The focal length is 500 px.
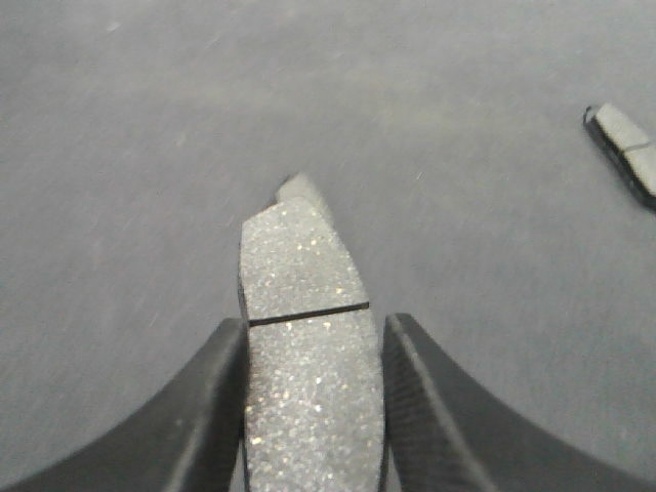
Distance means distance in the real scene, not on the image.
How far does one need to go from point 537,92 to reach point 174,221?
1.117 feet

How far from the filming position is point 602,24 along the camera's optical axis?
53.3cm

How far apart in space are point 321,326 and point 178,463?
0.063 m

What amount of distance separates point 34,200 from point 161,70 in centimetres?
15.1

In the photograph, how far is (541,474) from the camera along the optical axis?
64mm

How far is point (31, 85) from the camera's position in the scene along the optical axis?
0.399 metres

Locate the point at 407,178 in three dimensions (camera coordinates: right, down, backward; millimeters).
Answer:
(70, -36, -393)

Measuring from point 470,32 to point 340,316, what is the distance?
0.451m

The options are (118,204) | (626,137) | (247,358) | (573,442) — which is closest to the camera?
(247,358)

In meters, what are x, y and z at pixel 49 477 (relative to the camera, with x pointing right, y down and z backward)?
(-0.033, 0.032, -0.064)

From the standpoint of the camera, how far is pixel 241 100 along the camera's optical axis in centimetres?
41.7

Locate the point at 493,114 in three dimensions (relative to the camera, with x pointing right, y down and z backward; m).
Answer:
(0.153, -0.096, -0.441)

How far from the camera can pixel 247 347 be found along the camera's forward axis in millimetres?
119

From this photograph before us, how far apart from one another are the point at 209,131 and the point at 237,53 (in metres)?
0.093

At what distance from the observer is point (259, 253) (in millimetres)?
149

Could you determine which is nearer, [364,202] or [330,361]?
[330,361]

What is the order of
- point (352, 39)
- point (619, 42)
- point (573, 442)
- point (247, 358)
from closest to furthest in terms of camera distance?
point (247, 358) → point (573, 442) → point (352, 39) → point (619, 42)

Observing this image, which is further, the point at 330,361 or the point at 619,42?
the point at 619,42

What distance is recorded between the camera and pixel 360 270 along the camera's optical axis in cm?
34.7

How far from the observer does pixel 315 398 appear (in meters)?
0.114

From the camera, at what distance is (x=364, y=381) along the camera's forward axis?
0.116 meters

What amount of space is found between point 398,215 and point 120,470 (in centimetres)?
32.2
